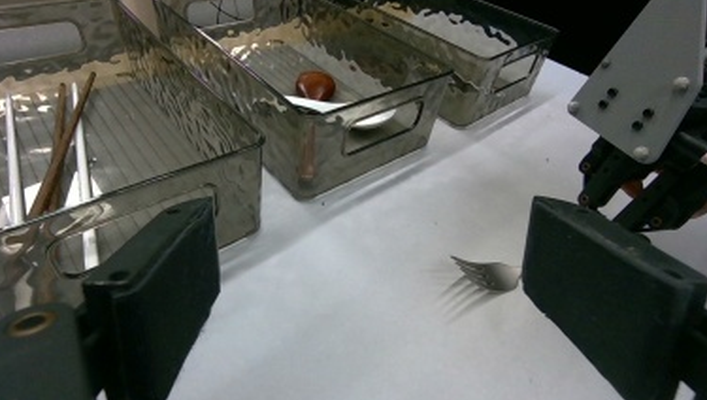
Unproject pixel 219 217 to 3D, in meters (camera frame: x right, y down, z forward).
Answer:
(-0.081, 0.011, 0.245)

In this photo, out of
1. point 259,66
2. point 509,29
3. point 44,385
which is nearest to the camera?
point 44,385

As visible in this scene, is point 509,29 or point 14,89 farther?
point 509,29

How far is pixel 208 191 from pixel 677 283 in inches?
8.18

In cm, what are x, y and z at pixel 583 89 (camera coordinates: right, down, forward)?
(13.2, -6.3, 23.7)

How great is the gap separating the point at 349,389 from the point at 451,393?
0.06 meters

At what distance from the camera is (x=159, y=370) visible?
0.07 meters

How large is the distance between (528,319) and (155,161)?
29.1cm

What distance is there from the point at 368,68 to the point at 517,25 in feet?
0.66

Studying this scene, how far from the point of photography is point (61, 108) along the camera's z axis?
13.29 inches

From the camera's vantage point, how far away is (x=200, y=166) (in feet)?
0.69

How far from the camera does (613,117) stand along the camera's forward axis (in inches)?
8.86

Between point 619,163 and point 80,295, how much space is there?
0.32 metres

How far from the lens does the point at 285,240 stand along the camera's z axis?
28.1 cm

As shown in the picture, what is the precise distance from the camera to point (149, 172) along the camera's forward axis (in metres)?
0.30

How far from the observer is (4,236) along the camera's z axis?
165 mm

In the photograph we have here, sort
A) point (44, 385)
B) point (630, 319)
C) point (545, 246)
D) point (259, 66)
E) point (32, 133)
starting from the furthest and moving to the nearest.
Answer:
point (259, 66), point (32, 133), point (545, 246), point (630, 319), point (44, 385)

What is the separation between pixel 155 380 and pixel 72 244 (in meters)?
0.23

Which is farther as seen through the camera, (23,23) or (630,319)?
(23,23)

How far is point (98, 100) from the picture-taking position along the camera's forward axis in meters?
0.36

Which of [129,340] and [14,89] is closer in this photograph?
[129,340]

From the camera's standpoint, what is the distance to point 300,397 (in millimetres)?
209

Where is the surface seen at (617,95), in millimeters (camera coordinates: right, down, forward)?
(142, -56, 222)
